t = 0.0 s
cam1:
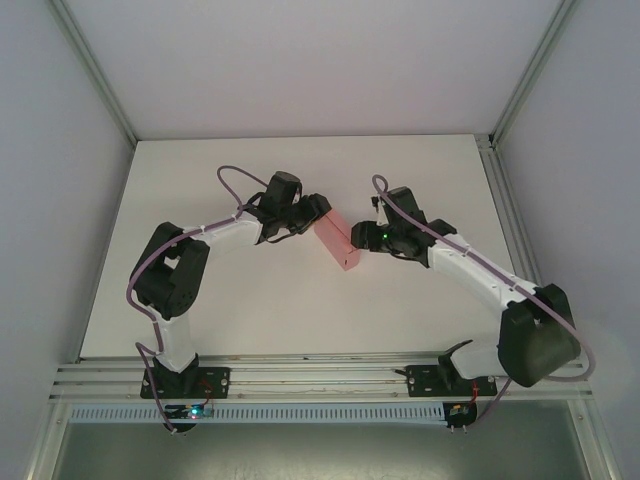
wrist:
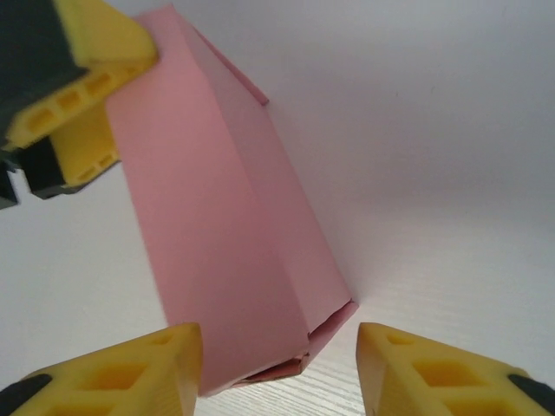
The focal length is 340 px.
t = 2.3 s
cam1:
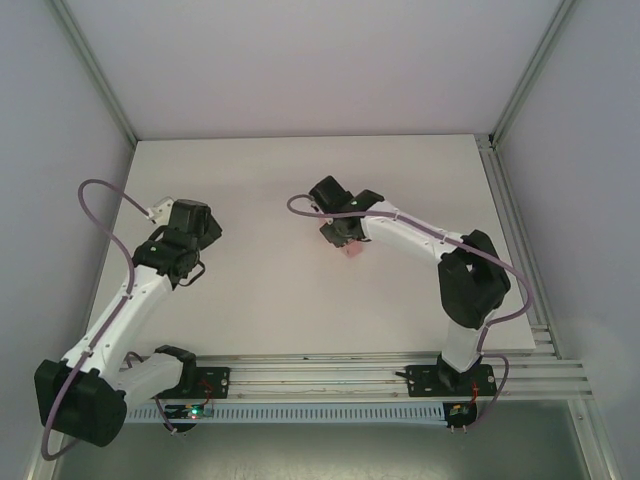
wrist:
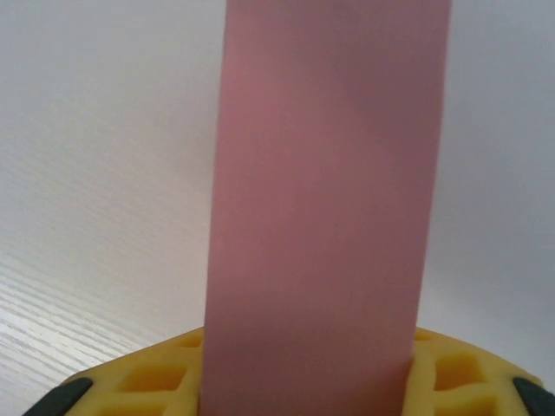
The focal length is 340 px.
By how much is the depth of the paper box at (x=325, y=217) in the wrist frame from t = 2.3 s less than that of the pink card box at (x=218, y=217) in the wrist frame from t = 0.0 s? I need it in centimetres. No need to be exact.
7

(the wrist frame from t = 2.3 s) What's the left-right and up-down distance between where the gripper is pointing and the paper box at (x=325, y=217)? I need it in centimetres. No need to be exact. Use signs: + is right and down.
+1, -4

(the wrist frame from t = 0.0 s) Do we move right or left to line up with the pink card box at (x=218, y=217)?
left

